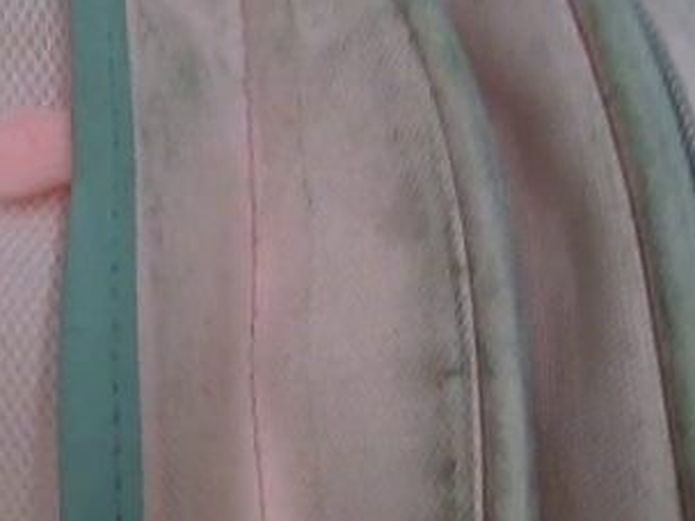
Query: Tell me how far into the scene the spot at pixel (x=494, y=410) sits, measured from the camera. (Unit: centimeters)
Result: 10.2 cm
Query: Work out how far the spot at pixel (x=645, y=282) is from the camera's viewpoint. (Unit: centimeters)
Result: 10.6 cm
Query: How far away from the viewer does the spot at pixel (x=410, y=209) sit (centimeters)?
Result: 11.1 cm
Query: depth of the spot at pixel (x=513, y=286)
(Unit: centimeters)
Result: 10.7 cm
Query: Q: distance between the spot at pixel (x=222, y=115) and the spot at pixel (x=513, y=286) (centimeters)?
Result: 4.4 cm
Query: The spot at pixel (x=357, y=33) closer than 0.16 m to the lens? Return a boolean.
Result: true
